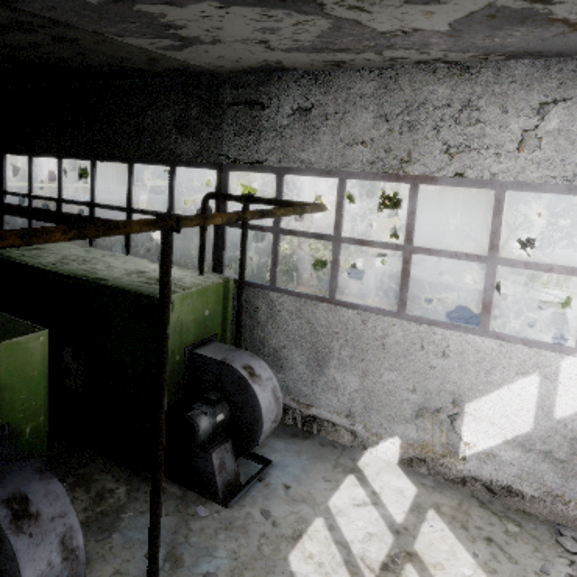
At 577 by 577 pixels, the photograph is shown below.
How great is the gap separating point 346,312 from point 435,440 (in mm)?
2564

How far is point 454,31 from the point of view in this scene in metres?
6.03

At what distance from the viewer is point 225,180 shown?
10.2 m

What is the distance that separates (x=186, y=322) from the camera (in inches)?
326

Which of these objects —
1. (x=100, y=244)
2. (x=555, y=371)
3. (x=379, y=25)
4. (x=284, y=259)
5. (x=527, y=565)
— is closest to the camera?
(x=379, y=25)

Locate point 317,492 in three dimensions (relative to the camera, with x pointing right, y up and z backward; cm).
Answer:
(42, -316, -852)

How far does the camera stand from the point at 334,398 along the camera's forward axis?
988cm

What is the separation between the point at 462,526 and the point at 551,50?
694 centimetres

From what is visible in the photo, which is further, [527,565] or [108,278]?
[108,278]

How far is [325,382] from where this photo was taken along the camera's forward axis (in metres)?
9.91

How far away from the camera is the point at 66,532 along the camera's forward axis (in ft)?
16.3

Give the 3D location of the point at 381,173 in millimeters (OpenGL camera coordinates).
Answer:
(1598, 2045, -8664)

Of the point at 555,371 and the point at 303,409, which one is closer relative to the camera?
the point at 555,371

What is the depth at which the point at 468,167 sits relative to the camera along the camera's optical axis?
797 cm

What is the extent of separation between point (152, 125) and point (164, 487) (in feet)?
24.2

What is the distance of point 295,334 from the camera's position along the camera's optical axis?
10023 millimetres

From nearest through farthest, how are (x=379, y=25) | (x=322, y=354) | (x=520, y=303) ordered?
1. (x=379, y=25)
2. (x=322, y=354)
3. (x=520, y=303)

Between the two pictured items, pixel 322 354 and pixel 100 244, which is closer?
pixel 322 354

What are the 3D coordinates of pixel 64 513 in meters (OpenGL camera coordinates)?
(-2.18, -2.14, -5.01)

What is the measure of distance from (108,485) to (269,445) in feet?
9.56

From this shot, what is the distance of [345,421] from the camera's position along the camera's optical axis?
388 inches

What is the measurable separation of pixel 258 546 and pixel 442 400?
378 centimetres

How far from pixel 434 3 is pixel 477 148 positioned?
325 centimetres
